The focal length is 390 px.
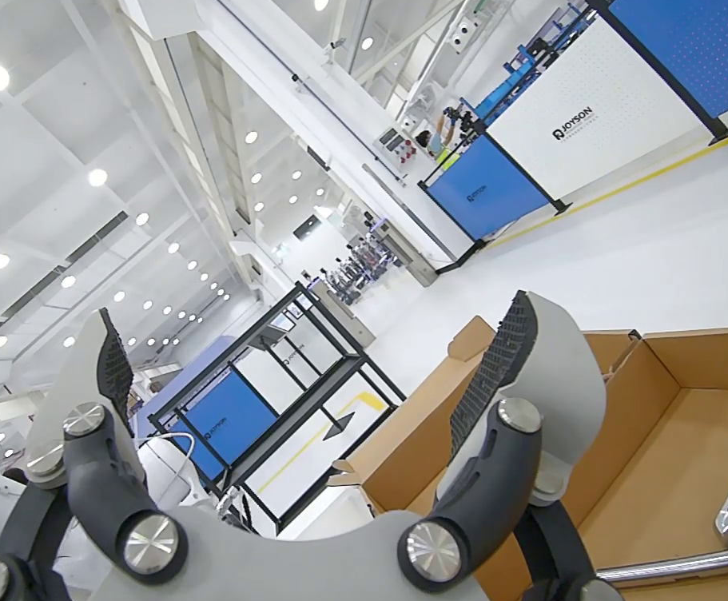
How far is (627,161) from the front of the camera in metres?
2.689

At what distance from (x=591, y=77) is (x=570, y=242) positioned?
1011 millimetres

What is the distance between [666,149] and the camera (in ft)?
8.144

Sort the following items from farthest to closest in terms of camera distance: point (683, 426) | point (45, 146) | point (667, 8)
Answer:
point (45, 146), point (667, 8), point (683, 426)

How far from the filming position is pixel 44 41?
7.474 ft

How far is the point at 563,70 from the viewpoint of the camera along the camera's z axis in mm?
2495

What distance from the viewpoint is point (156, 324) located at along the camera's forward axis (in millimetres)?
5395

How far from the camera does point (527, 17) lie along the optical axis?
525.7 centimetres

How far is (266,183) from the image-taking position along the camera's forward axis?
5325mm

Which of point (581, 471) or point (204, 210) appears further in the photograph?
point (204, 210)

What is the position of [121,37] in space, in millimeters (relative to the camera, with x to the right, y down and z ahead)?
(-1833, -1986, 2538)

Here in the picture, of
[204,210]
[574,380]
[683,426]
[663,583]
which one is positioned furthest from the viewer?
[204,210]

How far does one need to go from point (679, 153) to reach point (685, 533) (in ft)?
9.430

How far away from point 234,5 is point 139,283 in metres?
4.148

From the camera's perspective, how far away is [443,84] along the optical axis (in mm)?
5977

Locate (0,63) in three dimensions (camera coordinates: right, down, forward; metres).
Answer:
(-2.477, -1.625, 2.130)

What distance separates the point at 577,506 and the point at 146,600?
408 millimetres

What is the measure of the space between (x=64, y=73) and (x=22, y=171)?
0.927 meters

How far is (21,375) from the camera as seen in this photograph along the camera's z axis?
4.474 metres

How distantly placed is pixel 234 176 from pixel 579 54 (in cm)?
408.6

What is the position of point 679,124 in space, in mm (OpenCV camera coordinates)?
(1751, -970, 2276)

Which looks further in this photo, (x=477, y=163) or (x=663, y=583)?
(x=477, y=163)

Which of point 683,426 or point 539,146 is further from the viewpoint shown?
point 539,146
